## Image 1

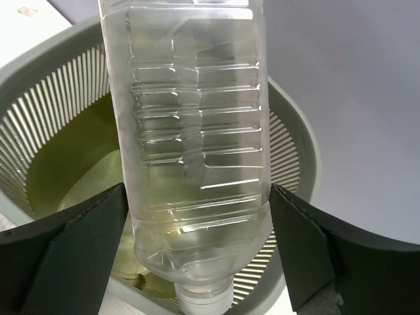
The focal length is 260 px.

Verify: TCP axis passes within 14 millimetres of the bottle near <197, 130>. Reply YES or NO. NO
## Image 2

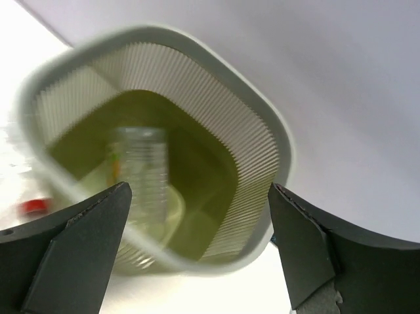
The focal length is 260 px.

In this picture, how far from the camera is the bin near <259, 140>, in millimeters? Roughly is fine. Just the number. 363
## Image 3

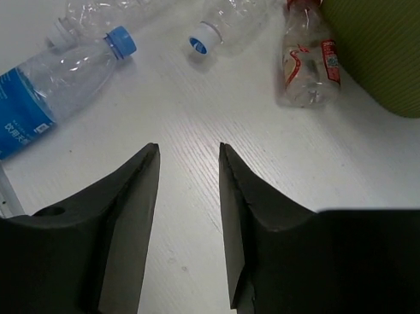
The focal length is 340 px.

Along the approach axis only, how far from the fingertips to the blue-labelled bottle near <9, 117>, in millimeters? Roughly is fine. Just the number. 116
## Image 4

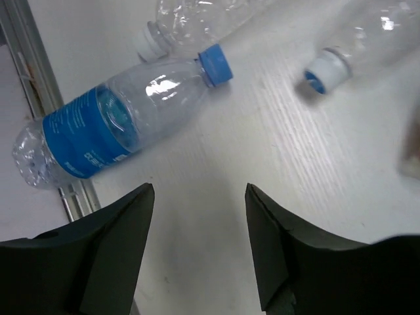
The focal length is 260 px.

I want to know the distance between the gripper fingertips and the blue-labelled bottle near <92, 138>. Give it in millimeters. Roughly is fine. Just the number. 132
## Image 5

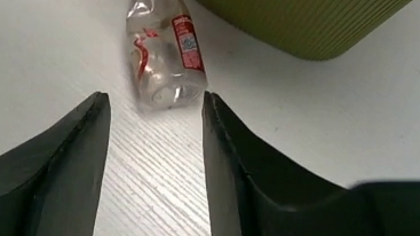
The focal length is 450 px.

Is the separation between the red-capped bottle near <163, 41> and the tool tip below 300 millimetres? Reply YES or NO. YES
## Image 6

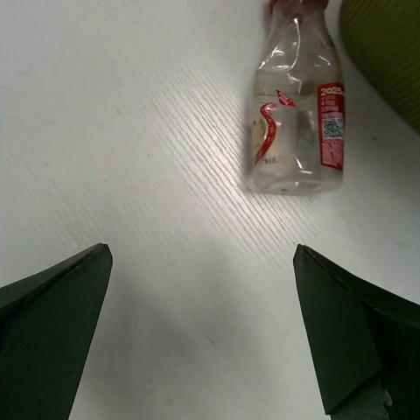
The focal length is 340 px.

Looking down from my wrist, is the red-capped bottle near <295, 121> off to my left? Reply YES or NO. NO
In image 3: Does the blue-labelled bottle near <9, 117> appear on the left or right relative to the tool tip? left
